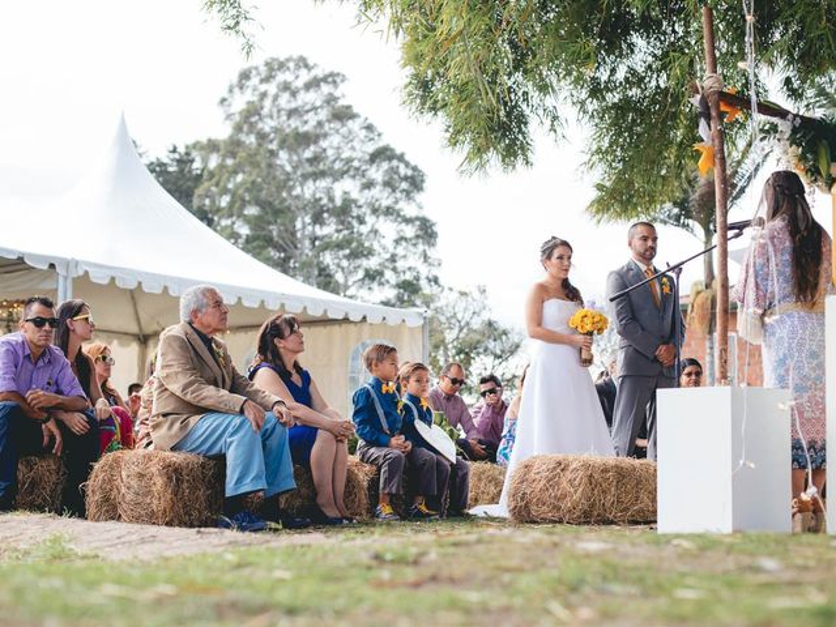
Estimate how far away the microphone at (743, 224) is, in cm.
646.7
